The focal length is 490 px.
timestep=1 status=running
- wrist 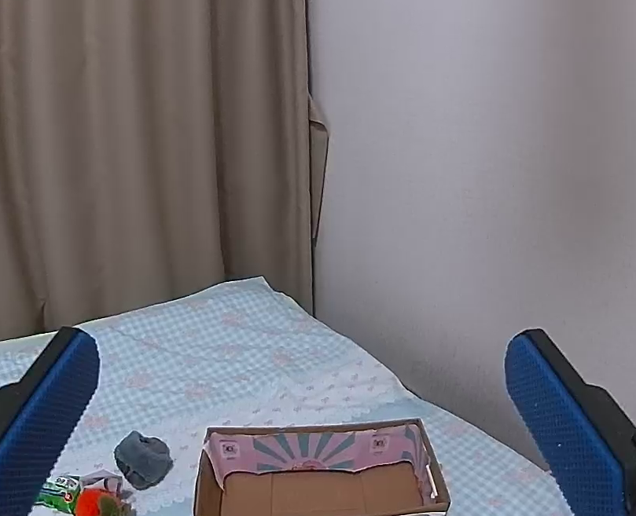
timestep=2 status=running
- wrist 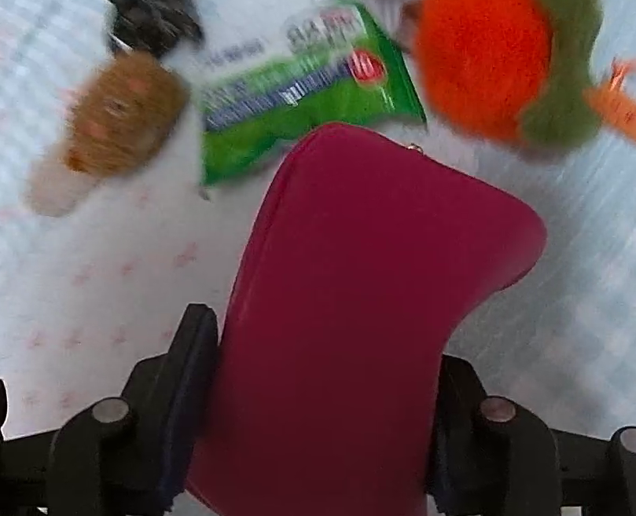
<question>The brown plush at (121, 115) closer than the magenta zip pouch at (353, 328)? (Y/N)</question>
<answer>N</answer>
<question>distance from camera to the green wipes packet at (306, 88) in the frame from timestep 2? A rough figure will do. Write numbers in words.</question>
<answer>twenty centimetres</answer>
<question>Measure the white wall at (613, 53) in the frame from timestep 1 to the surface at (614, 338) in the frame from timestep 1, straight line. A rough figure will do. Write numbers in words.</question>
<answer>forty-five centimetres</answer>
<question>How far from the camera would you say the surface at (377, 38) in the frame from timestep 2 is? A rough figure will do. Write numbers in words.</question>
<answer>twenty centimetres</answer>
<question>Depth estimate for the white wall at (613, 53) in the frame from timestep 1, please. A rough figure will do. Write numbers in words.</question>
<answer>fifty-eight centimetres</answer>
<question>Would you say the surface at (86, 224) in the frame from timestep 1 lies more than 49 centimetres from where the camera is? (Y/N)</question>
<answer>Y</answer>
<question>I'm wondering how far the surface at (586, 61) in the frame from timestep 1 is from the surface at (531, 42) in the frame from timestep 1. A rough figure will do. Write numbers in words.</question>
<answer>eleven centimetres</answer>
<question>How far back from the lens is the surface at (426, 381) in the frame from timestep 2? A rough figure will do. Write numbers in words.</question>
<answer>nine centimetres</answer>
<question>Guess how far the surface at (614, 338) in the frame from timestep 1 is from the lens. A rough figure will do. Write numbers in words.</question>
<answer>sixty-nine centimetres</answer>
